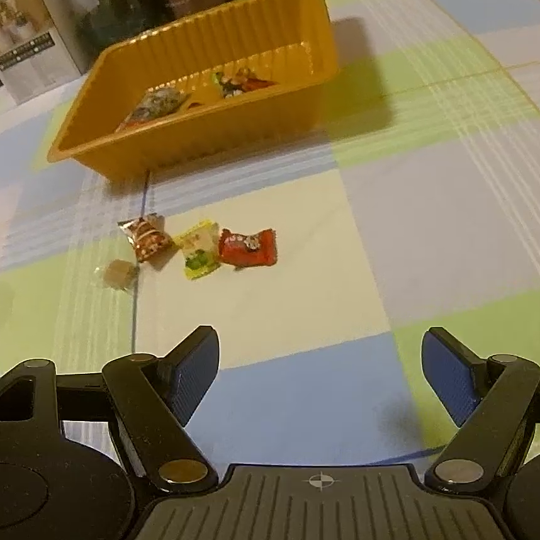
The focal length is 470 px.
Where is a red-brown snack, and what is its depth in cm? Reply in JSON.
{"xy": [243, 252], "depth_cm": 31.3}
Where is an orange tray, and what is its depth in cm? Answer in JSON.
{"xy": [277, 33], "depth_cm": 49.2}
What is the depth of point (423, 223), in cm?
31.1
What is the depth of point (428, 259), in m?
0.29
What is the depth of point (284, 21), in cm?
48.4
